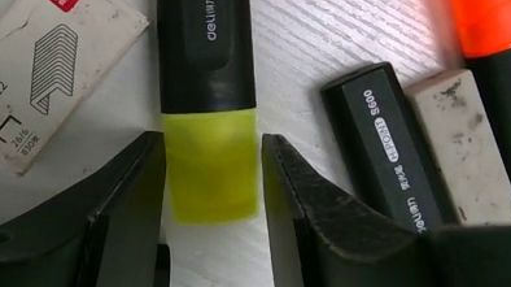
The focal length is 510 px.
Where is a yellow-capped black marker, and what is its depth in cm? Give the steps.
Position in the image: (204, 29)
Edges: (157, 38), (250, 32)
Apparent size = √((250 - 157)² + (38 - 32)²) = 93 px
Real size ≈ 2.6 cm
Depth = focal length · real size / apparent size = 510 · 2.6 / 93 = 14.3 cm
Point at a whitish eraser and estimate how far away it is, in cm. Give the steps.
Position in the image: (462, 146)
Edges: (437, 163), (494, 141)
Apparent size = √((494 - 437)² + (163 - 141)²) = 61 px
Real size ≈ 2.0 cm
Depth = focal length · real size / apparent size = 510 · 2.0 / 61 = 16.7 cm
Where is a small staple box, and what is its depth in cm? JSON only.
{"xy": [35, 79], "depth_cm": 13.2}
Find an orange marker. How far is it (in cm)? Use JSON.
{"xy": [507, 68], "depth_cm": 15.3}
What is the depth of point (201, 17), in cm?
13.8
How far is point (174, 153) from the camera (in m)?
0.144
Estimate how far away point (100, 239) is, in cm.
7.8
